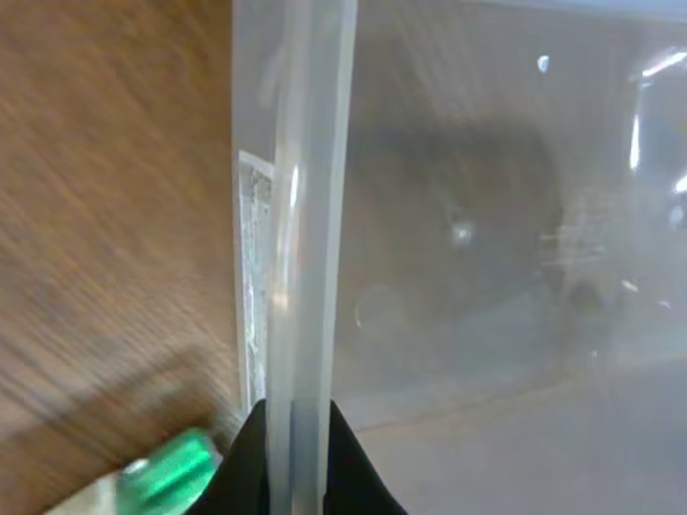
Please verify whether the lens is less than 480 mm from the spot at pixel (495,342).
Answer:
yes
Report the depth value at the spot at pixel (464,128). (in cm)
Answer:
Maybe 17.2 cm.
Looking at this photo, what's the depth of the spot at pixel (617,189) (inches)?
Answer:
8.4 in or so.
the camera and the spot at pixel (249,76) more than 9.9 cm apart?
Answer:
yes
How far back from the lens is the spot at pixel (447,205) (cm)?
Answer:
Somewhere near 18.0 cm.
